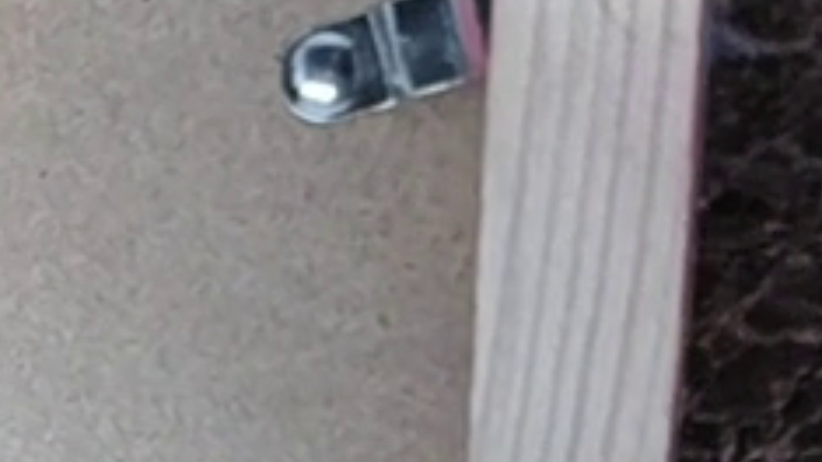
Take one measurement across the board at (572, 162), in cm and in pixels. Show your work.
Physical span: about 1.5 cm
Edges: (484, 158), (693, 169)
Span in the image = sqrt((693 - 484)^2 + (169 - 158)^2) = 209 px
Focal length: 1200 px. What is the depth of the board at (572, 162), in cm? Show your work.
Distance from the camera = focal length * physical span / span in the image = 1200 * 1.5 / 209 = 8.6 cm
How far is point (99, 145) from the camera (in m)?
0.101
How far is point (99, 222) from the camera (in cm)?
10.1
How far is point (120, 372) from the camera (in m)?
0.102
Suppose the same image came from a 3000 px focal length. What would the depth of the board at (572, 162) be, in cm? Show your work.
Distance from the camera = focal length * physical span / span in the image = 3000 * 1.5 / 209 = 21.5 cm
